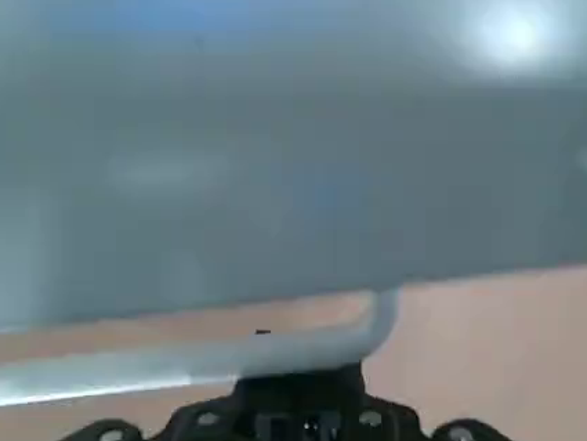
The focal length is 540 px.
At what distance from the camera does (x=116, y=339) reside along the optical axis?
42.7 centimetres

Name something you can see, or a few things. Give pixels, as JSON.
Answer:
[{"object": "gray panel", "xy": [310, 130]}]

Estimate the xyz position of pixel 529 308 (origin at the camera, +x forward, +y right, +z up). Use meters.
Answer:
(0.382, 0.174, -0.065)

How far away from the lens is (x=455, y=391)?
401 mm

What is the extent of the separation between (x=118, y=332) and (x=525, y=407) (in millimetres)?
315

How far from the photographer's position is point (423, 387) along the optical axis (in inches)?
15.93

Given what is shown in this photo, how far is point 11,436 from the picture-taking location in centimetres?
46.4

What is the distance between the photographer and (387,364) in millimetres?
405

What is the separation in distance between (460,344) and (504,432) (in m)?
0.08

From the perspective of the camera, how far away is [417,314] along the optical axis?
0.40 meters

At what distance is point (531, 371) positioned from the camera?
0.39 m

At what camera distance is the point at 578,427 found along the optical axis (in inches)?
15.44

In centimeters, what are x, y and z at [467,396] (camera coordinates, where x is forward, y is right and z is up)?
(40.1, 13.2, -13.3)
